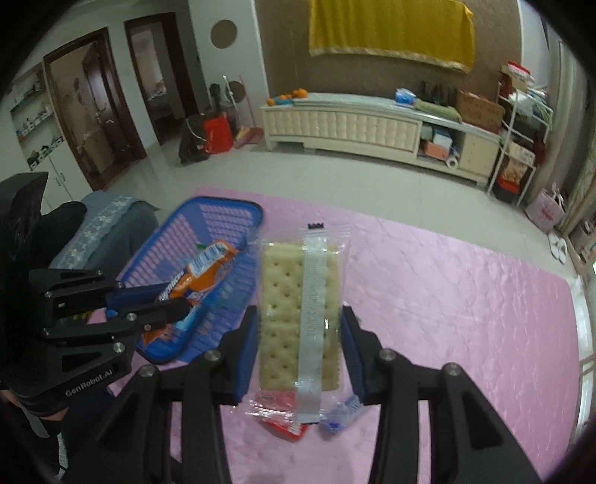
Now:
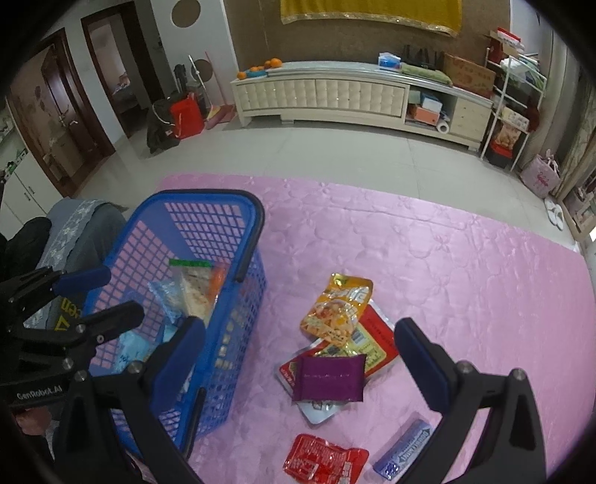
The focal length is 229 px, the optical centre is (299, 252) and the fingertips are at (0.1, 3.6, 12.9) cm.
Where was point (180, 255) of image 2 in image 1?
[204, 245]
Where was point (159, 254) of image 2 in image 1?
[189, 242]
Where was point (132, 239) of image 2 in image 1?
[169, 230]
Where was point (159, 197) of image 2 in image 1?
[196, 200]
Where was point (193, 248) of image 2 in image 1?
[214, 240]
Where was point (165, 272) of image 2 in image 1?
[192, 254]
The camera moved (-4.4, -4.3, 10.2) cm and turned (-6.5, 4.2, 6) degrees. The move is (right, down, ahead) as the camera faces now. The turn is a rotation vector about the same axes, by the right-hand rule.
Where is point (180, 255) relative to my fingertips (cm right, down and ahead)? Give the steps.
In image 1: (204, 245)
Lens distortion: large, but it mostly cancels out here
Without the rotation = (204, 245) rotated by (6.5, -4.2, -6) degrees = (181, 229)
Shift in y = 229 - 255 = -26 px
Pixels from centre = 229 - 252 = -23 px
Depth = (focal length * move down - pixels from centre * move ahead) / shift = (229 * (-4.3) - (-23) * 10.2) / (-26) = (-984.7 - (-234.6)) / (-26) = -750.1 / (-26) = 28.9 cm
Right of the camera: about -16.7 cm
Down from the camera: about 0.4 cm
Offset = (right, down, depth) - fingertips = (-16.7, 0.4, 28.9) - (0.1, 3.6, 12.9) = (-16.8, -3.2, 16.0) cm
Between the fingers? no
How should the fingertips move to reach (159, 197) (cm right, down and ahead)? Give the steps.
In image 1: (196, 200)
Lens distortion: too large to triangulate
Depth by eye: about 23.2 cm
Right of the camera: about -16.8 cm
Down from the camera: about -6.6 cm
Offset = (right, down, depth) - fingertips = (-16.8, -6.6, 23.2) - (0.1, 3.6, 12.9) = (-16.9, -10.2, 10.3) cm
Between the fingers? no
